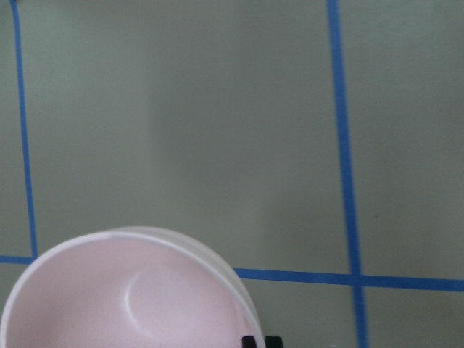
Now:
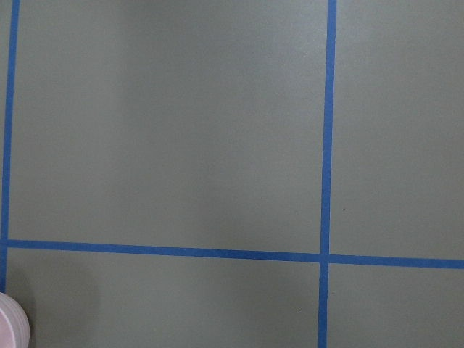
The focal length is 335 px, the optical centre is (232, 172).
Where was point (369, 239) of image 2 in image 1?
[389, 252]
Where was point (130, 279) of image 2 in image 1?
hidden
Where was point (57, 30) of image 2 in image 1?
[47, 47]
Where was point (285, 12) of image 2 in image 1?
out of view
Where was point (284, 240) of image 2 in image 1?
[281, 253]
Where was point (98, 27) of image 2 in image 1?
[79, 36]
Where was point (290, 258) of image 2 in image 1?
[289, 275]
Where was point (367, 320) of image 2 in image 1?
out of view
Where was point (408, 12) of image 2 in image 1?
out of view
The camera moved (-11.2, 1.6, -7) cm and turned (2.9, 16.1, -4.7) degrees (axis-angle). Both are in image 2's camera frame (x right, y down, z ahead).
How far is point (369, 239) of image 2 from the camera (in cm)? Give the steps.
Same point in image 1: (389, 252)
Lens distortion: small
Corrected for the turn = (389, 252) rotated by (-2.9, -16.1, 4.7) degrees = (279, 271)
Disparity in x = 279 - 369 = -90 px
Pixels from centre = 279 - 232 = 47 px
Depth = (focal length * move right - pixels from centre * move ahead) / disparity = (335 * (-11.2) - 47 * (-7)) / (-90) = (-3752 - (-329)) / (-90) = -3423 / (-90) = 38.0 cm
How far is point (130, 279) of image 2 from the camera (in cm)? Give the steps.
Same point in image 1: hidden, so can't triangulate
Depth by eye ~ 40.2 cm
